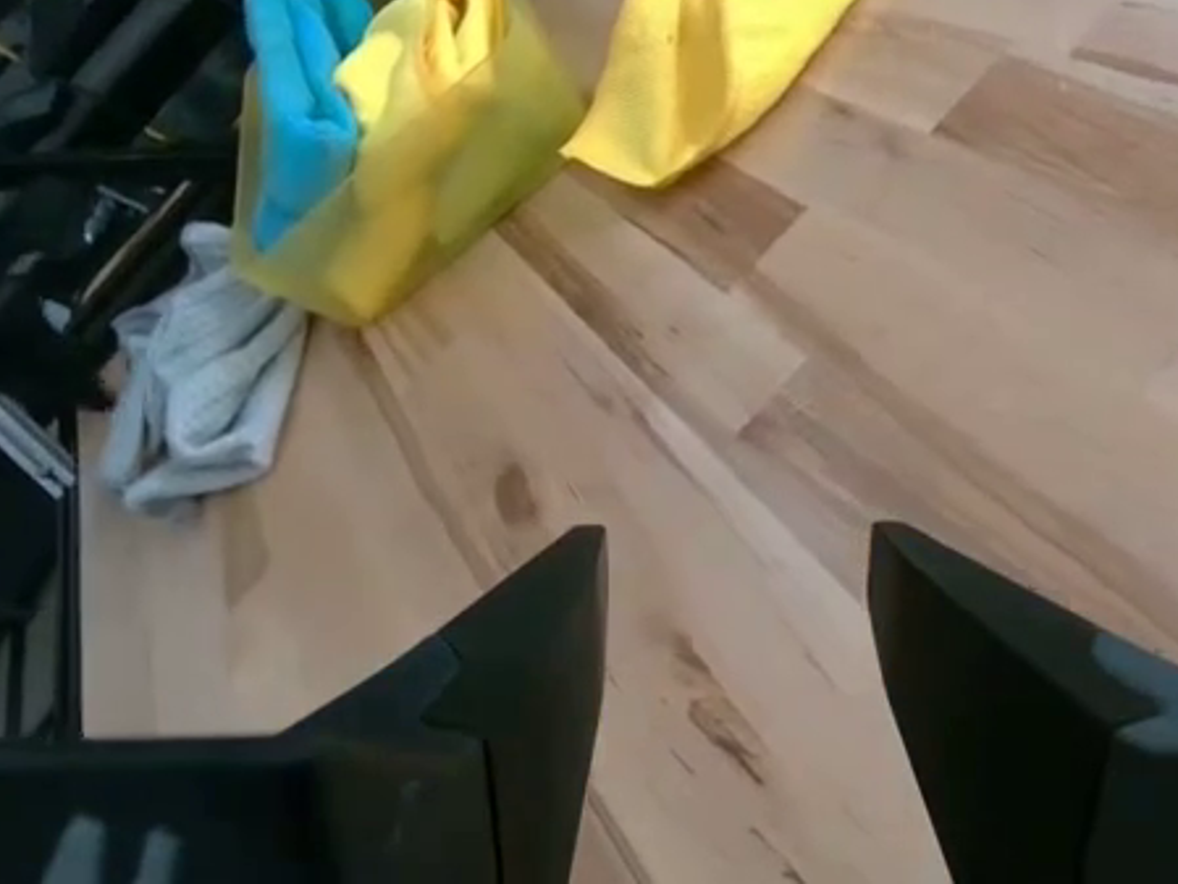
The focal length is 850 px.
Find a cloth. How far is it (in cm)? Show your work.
Pixel: (735, 3)
Opposite edges: (622, 11), (794, 76)
Apparent span = √((794 − 622)² + (76 − 11)²) = 184 px
True span ≈ 7.9 cm
Depth = focal length × true span / apparent span = 850 × 7.9 / 184 = 36.5 cm
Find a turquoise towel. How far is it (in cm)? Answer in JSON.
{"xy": [310, 22], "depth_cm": 44.0}
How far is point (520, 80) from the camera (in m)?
0.39
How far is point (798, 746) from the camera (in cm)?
22.2
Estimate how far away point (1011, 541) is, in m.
0.22
